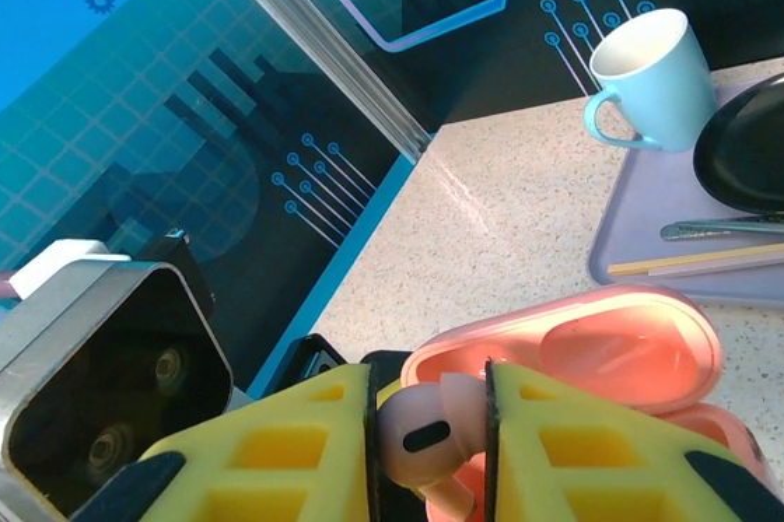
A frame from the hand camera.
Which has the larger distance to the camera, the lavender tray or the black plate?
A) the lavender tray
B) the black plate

A

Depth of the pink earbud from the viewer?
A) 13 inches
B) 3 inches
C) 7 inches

B

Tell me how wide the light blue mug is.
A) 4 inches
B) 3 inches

A

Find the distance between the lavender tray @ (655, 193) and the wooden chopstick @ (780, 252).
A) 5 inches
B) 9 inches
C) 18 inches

A

